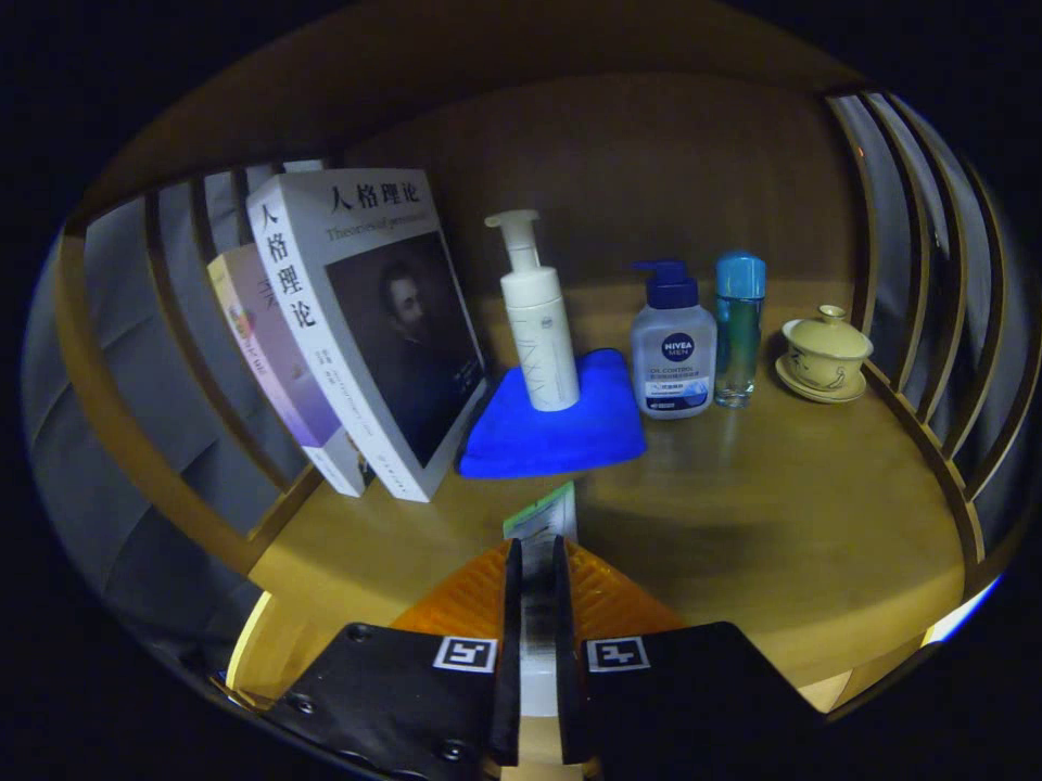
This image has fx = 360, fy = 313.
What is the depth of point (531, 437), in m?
0.256
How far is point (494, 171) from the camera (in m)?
0.264
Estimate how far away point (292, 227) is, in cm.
12.6
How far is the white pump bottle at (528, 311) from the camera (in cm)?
26.7
